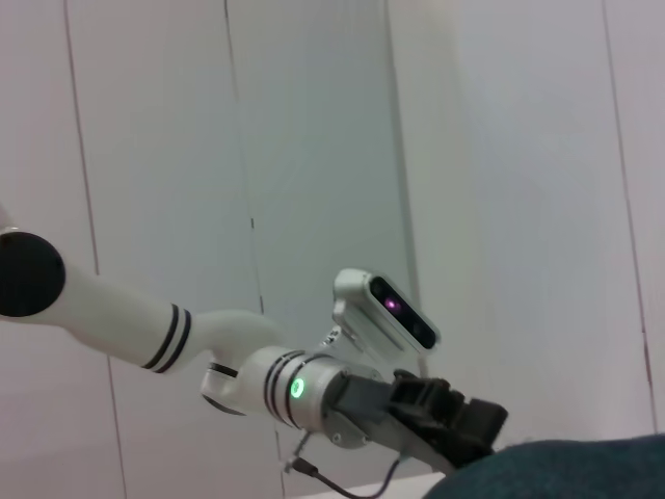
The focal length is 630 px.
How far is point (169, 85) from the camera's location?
1502 mm

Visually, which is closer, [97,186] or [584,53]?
[584,53]

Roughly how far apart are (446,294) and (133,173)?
2.578 feet

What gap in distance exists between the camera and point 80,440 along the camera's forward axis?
4.943 feet

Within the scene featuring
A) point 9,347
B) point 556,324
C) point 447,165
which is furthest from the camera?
point 9,347

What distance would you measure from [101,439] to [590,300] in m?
1.192

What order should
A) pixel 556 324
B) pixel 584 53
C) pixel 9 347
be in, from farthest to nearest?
pixel 9 347 → pixel 556 324 → pixel 584 53

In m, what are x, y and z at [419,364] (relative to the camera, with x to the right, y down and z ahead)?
(0.197, 0.276, 1.551)

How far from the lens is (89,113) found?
4.887ft

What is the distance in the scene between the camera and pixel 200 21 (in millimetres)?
1505

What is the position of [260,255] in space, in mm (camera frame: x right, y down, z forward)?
(-192, 7, 1525)

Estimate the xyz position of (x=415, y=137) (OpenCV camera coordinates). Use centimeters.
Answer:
(17.0, -25.8, 141.3)

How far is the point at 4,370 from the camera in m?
1.486

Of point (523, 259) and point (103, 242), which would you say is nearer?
point (523, 259)

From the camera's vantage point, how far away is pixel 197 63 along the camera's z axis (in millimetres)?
1506

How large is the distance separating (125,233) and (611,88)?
1.139 meters

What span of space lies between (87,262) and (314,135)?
0.617 m

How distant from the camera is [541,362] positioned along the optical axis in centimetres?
94.8

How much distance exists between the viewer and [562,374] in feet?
2.947

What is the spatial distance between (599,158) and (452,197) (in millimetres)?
470

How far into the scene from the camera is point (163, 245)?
151.0cm

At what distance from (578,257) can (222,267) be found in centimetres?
91.4
